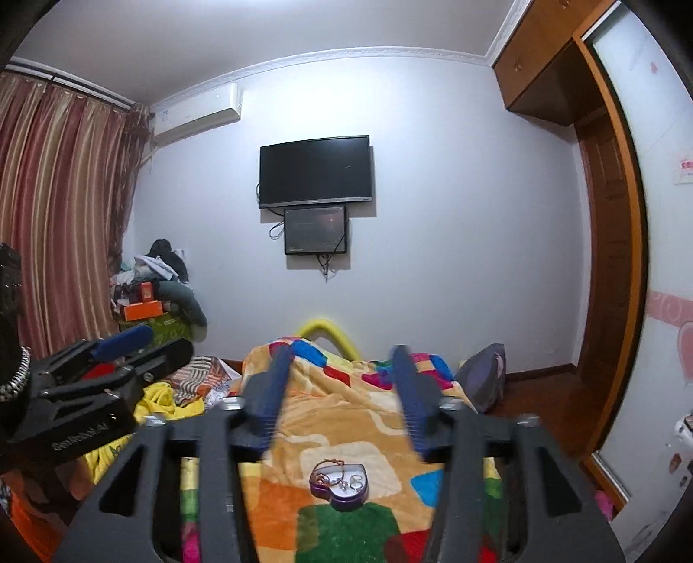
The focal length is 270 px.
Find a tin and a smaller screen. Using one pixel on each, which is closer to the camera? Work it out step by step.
Tin: at (340, 485), depth: about 35.5 cm
Smaller screen: at (315, 231), depth: about 159.9 cm
Comparison: 35.5 < 159.9
Answer: tin
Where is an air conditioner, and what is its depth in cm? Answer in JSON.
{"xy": [197, 115], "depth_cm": 153.1}
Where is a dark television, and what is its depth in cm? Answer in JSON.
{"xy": [315, 171], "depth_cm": 155.5}
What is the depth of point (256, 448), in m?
0.067
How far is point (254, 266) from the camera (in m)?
1.760
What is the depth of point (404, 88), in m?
1.457
